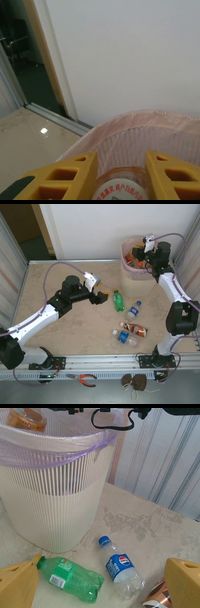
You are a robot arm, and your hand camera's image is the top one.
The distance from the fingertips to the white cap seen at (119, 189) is 21mm.
